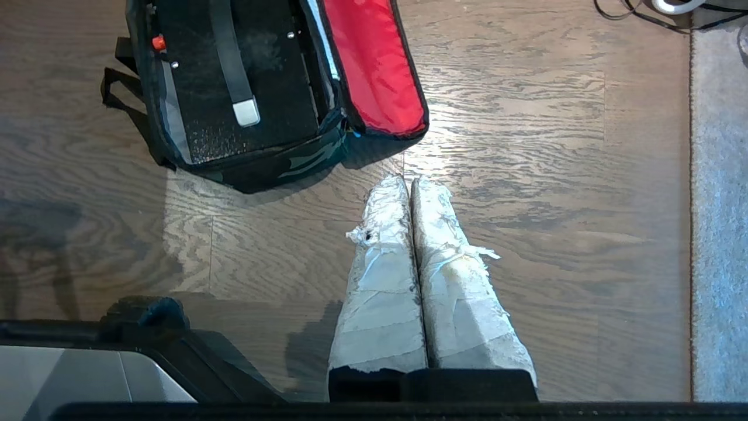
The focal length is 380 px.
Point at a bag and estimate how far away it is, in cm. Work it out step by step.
Position in the image: (280, 161)
Endpoints: (142, 96), (423, 96)
Apparent span = 423 − 142 = 281 px
True span ≈ 37.6 cm
Distance from the camera = focal length × true span ÷ apparent span = 380 × 37.6 ÷ 281 = 50.8 cm
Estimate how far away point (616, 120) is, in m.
0.578
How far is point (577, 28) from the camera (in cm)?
58.5
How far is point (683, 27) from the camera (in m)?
0.582
